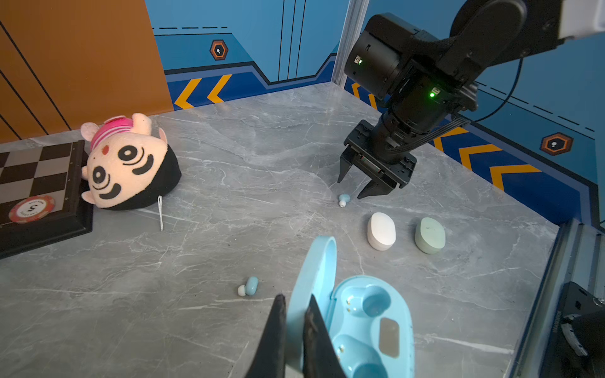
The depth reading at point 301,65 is 0.709 metres.
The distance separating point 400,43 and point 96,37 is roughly 0.518 metres.
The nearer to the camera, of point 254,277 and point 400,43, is point 400,43.
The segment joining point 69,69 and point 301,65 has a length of 0.568 metres.
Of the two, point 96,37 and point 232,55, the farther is point 232,55.
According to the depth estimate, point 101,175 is 0.271 metres from the camera.
